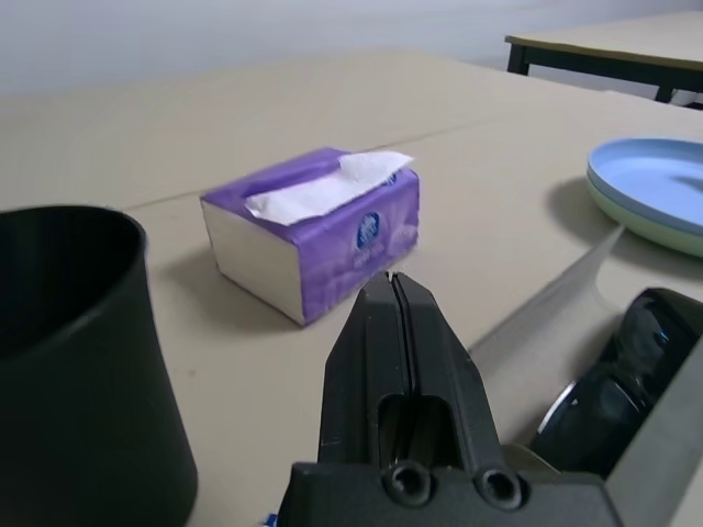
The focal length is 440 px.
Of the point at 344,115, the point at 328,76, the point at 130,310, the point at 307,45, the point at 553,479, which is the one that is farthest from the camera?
the point at 307,45

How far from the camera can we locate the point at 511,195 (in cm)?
39.7

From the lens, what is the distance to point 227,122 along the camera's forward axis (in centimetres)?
59.5

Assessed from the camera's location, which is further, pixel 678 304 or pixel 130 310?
pixel 678 304

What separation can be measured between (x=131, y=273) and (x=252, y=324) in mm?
158

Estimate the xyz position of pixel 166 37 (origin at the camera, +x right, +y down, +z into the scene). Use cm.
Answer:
(-36.7, -45.6, 85.8)

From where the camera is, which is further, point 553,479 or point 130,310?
point 130,310

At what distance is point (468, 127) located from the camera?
550mm

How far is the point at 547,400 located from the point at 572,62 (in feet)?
3.48

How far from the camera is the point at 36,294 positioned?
14.4cm

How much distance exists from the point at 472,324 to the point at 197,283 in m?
0.19

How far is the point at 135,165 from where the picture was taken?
1.591 feet

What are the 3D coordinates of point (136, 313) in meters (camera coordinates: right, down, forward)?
(-0.060, 0.013, 0.122)

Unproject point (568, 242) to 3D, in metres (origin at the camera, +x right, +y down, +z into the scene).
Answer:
(0.166, -0.019, 0.331)

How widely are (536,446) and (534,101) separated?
23.12 inches

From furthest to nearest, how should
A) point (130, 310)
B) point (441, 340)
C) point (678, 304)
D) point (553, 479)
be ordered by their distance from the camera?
point (678, 304)
point (130, 310)
point (441, 340)
point (553, 479)

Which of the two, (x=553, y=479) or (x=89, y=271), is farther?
(x=89, y=271)

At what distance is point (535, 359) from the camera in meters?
0.23

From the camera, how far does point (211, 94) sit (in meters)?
0.72

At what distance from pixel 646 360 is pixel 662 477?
0.06 m

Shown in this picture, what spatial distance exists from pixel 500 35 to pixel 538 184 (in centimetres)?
122.1

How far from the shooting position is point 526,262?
0.31 meters

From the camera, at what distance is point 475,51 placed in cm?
135.6
